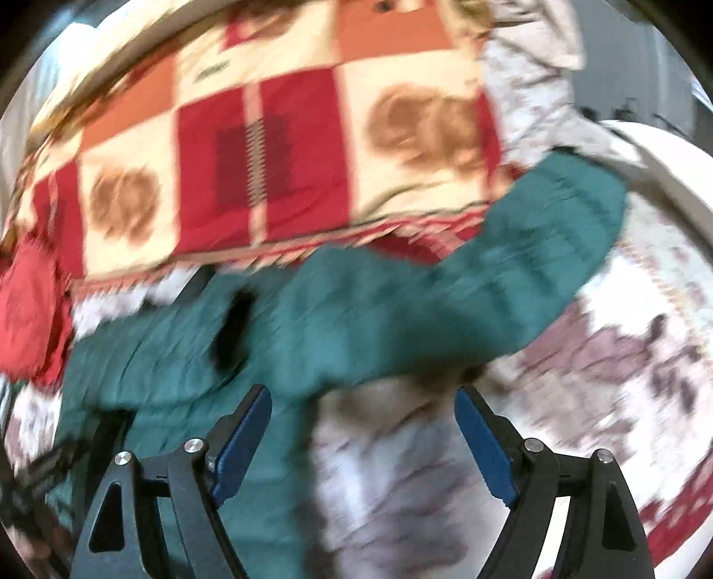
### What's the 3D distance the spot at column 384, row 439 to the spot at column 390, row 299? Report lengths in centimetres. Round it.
11 cm.

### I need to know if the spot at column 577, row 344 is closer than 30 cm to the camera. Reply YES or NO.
YES.

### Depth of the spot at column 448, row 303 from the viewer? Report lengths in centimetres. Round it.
23 cm.

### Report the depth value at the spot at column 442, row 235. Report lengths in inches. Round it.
13 in.

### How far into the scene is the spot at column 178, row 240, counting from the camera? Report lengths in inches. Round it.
14 in.

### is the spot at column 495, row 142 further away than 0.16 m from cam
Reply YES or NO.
YES.

